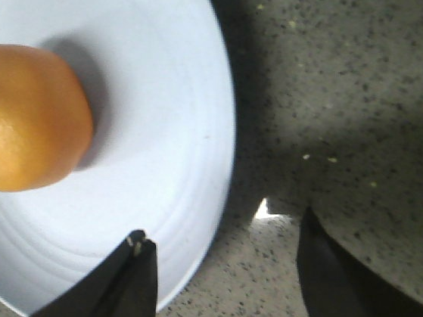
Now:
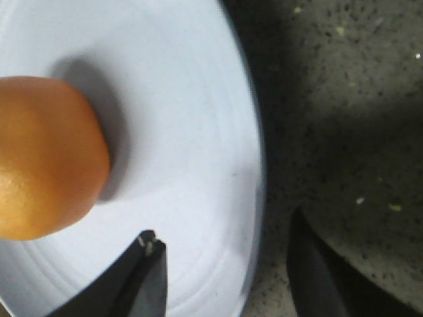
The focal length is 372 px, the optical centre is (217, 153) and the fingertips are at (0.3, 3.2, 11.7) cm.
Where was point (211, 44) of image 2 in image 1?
[192, 27]
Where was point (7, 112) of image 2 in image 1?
[9, 69]
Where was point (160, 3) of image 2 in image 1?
out of view
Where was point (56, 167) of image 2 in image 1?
[52, 120]
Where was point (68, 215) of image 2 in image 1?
[55, 170]
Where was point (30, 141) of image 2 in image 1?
[31, 94]
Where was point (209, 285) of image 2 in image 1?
[180, 235]
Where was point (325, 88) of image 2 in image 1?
[280, 68]
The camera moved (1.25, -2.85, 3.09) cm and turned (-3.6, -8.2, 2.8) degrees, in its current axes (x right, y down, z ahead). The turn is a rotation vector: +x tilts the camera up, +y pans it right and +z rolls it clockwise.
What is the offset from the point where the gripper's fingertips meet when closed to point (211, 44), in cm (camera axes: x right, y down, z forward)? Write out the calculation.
Same point in image 1: (192, 27)
Lens distortion: small
Corrected for the turn = (192, 27) rotated by (3.6, 8.2, -2.8) degrees = (239, 1)
Shift in y = 1 - 44 = -43 px
Pixels from centre = 1 - 153 = -152 px
Depth = (focal length × move down - pixels from centre × move ahead) / shift = (372 × (-2.85) - (-152) × 3.09) / (-43) = (-1060.2 - (-469.68)) / (-43) = -590.52 / (-43) = 13.7 cm
Right of the camera = (x - centre x) × depth / focal length = (211 - 217) × 13.7 / 372 = -0.2 cm
Down from the camera = (y - centre y) × depth / focal length = (44 - 153) × 13.7 / 372 = -4.0 cm
From the fingertips = (right, down, depth) - fingertips = (-0.2, -4.0, 13.7) - (0.3, 3.2, 11.7) = (-0.5, -7.2, 2.0) cm
Between the fingers? no
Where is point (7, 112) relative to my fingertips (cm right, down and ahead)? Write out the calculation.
Same point in image 1: (9, 69)
Lens distortion: small
Corrected for the turn = (9, 69) rotated by (3.6, 8.2, -2.8) degrees = (68, 59)
Shift in x = 68 - 7 = 61 px
Pixels from centre = 68 - 217 = -149 px
Depth = (focal length × move right - pixels from centre × move ahead) / shift = (372 × 1.25 - (-149) × 3.09) / 61 = (465 - (-460.41)) / 61 = 925.41 / 61 = 15.2 cm
Right of the camera = (x - centre x) × depth / focal length = (7 - 217) × 15.2 / 372 = -8.6 cm
Down from the camera = (y - centre y) × depth / focal length = (112 - 153) × 15.2 / 372 = -1.7 cm
From the fingertips = (right, down, depth) - fingertips = (-8.6, -1.7, 15.2) - (0.3, 3.2, 11.7) = (-8.9, -4.9, 3.5) cm
Between the fingers? no
